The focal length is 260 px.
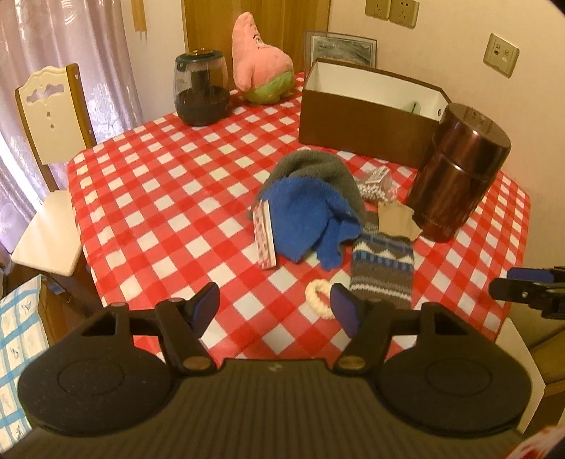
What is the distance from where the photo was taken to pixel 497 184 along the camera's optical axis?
1.528 ft

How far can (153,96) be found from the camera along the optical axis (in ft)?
2.897

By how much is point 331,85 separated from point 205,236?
51.7cm

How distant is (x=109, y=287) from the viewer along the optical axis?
0.291 meters

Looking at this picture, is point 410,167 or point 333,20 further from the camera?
point 333,20

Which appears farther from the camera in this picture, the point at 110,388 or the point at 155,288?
the point at 155,288

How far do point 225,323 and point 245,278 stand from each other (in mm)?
63

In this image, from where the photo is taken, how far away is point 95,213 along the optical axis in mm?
369

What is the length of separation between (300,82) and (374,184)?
0.489 m

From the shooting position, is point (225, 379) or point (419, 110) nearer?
point (225, 379)

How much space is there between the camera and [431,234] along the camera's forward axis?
35.4 centimetres

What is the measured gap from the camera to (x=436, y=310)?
79mm

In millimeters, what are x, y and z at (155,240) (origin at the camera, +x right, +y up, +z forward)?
(-168, -22, 345)

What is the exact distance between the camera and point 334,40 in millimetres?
594

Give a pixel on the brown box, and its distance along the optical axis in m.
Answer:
(367,117), 0.418 m

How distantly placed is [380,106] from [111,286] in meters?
0.499

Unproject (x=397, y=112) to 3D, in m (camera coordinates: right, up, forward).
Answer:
(0.214, 0.196, 0.392)

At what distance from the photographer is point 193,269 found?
1.055ft

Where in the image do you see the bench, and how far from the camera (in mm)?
(148, 184), 419 mm
